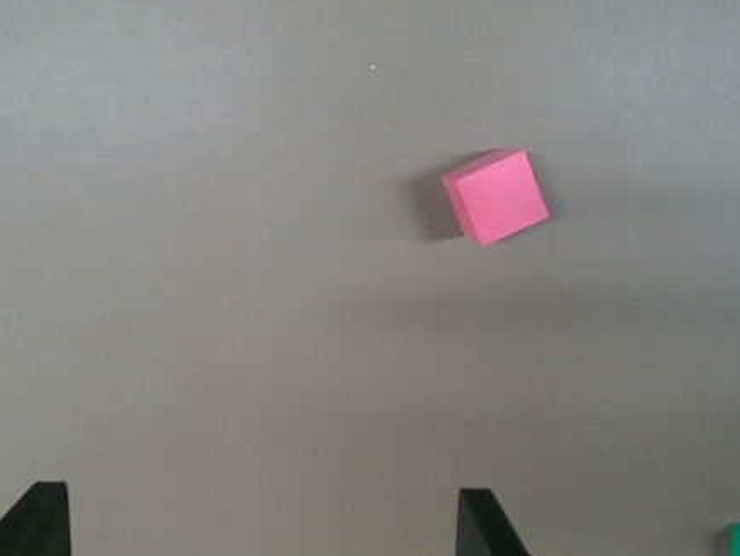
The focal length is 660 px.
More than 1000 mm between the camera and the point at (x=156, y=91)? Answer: No.
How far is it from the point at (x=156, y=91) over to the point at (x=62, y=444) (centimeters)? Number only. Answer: 35.2
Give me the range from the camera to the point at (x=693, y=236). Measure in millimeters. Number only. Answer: 629
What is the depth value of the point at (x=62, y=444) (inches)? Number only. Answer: 24.5
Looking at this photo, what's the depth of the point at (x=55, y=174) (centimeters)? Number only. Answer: 56.6
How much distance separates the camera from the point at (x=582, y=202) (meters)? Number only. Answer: 0.614
